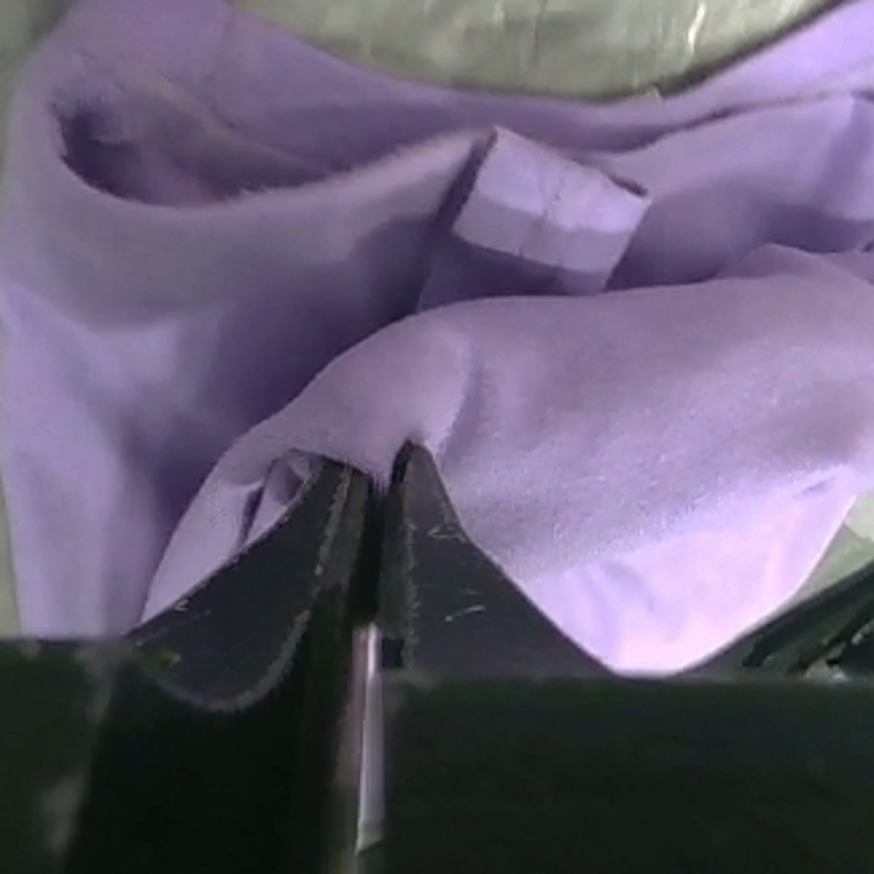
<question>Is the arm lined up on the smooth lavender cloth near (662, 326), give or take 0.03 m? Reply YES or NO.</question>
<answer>NO</answer>
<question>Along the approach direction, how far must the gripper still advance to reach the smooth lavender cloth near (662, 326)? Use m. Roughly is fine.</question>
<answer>About 0.04 m, forward only.</answer>
